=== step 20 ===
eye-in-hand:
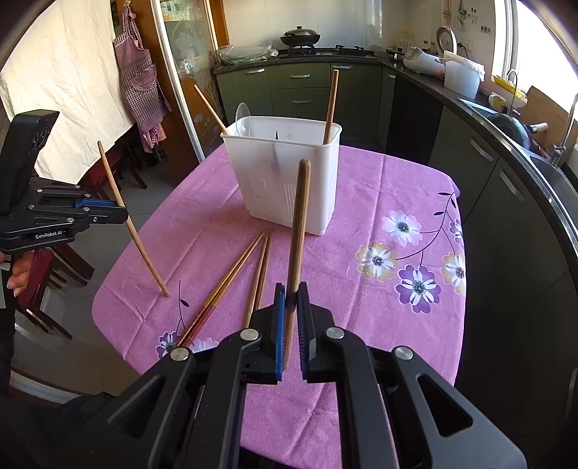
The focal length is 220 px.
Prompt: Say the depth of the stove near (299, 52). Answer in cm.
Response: ~133.6 cm

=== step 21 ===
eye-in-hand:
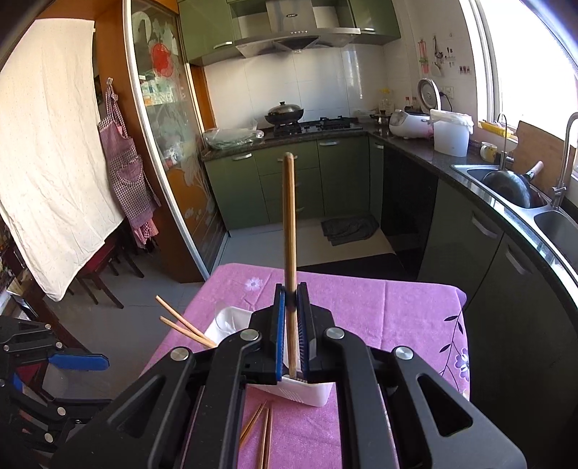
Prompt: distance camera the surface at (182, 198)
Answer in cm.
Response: ~130.2 cm

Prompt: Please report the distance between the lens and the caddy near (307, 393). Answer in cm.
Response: ~19.3 cm

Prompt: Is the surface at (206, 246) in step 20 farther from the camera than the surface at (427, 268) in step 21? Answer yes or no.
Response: no

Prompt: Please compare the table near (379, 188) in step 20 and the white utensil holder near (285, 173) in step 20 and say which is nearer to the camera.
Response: the white utensil holder

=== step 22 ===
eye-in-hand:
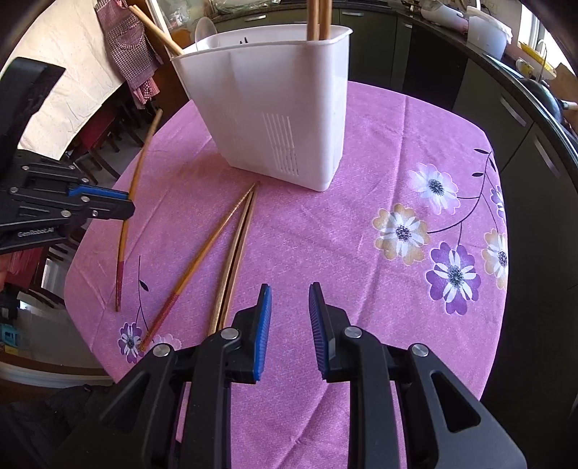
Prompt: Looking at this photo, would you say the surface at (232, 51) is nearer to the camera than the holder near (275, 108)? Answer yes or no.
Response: yes

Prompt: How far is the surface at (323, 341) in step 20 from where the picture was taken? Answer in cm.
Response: ~7.7 cm

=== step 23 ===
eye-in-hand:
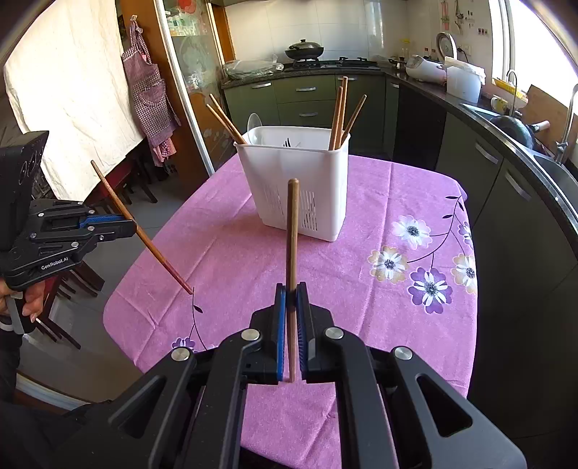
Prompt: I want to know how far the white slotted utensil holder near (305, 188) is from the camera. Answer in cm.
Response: ~27.4 cm

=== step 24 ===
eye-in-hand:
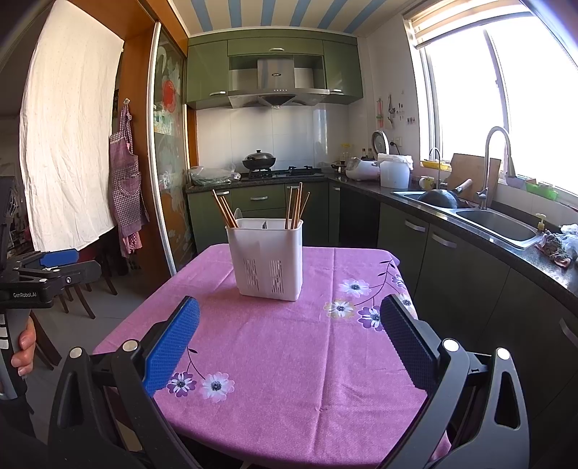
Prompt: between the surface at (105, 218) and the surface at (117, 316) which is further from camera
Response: the surface at (117, 316)

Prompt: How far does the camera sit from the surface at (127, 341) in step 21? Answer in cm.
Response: ~116.7 cm

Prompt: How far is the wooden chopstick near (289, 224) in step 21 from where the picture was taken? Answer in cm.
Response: ~11.1 cm

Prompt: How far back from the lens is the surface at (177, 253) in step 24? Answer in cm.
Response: ~156.3 cm

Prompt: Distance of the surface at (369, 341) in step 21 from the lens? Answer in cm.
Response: ~33.6 cm

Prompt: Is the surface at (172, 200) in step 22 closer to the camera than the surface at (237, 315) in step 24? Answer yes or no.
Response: yes

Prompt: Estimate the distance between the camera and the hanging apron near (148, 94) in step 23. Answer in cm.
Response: ~89.5 cm

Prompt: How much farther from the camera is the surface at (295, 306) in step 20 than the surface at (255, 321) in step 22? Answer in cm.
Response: 2.7 cm

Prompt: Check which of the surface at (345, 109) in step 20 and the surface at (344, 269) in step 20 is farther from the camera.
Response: the surface at (345, 109) in step 20

